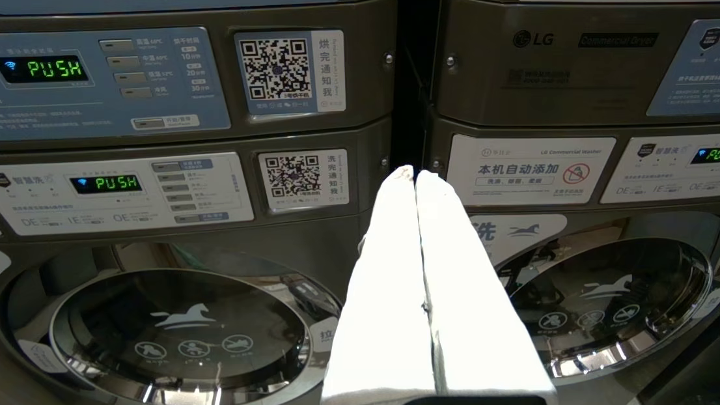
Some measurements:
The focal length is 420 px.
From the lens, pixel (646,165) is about 526 millimeters away.
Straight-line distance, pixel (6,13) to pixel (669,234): 854 millimeters.
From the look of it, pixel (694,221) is 628 millimeters from the camera.
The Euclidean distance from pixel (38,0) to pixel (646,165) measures 660 millimeters.
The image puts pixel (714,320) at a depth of 921 millimeters.
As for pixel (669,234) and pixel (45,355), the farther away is pixel (45,355).
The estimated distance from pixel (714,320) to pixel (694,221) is 476 millimeters.
